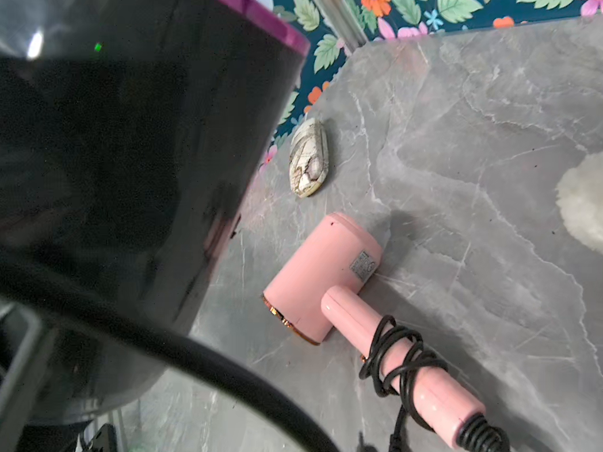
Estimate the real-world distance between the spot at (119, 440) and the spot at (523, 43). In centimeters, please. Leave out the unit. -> 71.8
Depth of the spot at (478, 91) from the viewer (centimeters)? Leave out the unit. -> 46.8
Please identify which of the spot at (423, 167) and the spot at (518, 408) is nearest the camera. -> spot at (518, 408)
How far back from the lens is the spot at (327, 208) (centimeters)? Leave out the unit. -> 53.4
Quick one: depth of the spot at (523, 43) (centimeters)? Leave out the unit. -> 46.5
